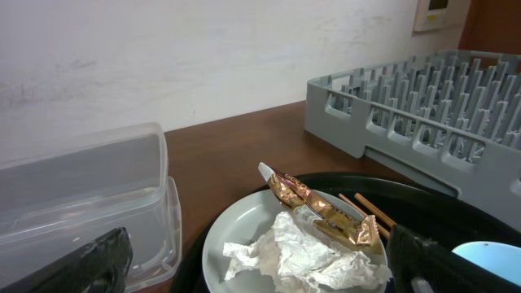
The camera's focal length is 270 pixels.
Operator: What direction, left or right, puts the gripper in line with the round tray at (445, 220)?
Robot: right
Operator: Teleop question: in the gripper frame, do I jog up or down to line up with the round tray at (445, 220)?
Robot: down
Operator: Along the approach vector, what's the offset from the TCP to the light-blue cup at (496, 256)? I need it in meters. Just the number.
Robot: 0.064
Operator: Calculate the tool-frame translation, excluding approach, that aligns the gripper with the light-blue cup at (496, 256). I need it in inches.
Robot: right by 6.7, then down by 3.2
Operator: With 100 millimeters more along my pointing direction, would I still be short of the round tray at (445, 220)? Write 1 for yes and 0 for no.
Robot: 1
